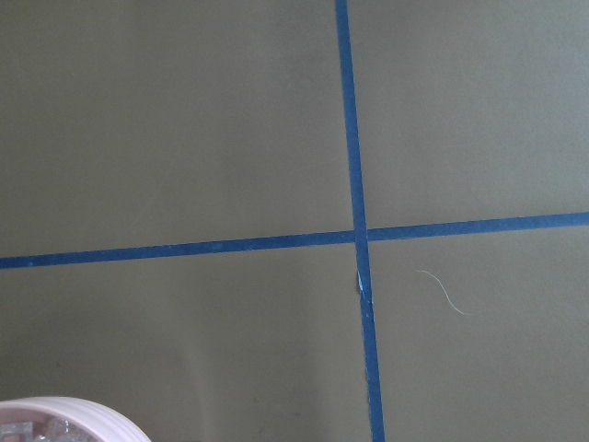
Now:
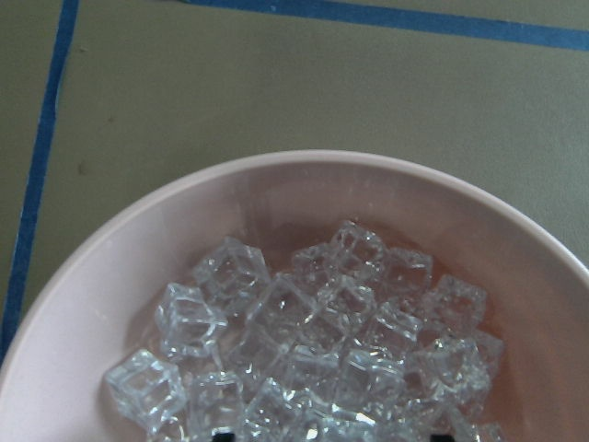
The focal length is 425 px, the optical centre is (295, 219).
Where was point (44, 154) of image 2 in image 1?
out of view
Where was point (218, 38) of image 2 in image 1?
[1, 288]
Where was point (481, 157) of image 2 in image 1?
[163, 330]
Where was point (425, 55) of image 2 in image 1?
[120, 274]
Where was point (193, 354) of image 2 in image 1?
out of view
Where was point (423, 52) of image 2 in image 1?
[118, 272]
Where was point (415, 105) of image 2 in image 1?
[119, 306]
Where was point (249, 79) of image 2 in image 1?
[23, 310]
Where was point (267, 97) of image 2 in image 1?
[34, 319]
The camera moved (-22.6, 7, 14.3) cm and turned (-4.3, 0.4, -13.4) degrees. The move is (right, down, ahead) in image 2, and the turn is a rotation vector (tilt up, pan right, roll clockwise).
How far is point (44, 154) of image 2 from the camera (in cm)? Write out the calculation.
In image 1: out of view, so can't triangulate
Depth ≈ 23.8 cm
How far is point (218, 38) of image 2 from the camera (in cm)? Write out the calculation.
In image 1: (1, 288)
Lens distortion: small
Without the rotation = (1, 288) rotated by (4.3, -0.4, 13.4) degrees = (-7, 186)
Parallax in x = -7 − 218 = -225 px
Pixels from centre = -7 − 295 = -302 px
Depth = (focal length × move right − pixels from centre × move ahead) ÷ parallax = (425 × (-22.6) − (-302) × 14.3) ÷ (-225) = (-9605 − (-4318.6)) ÷ (-225) = -5286.4 ÷ (-225) = 23.5 cm
